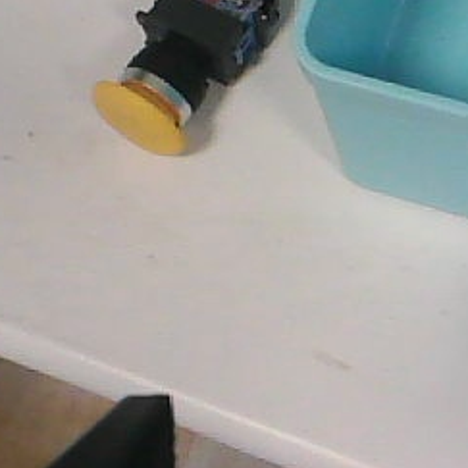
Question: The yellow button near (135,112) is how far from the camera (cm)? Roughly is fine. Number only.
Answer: 34

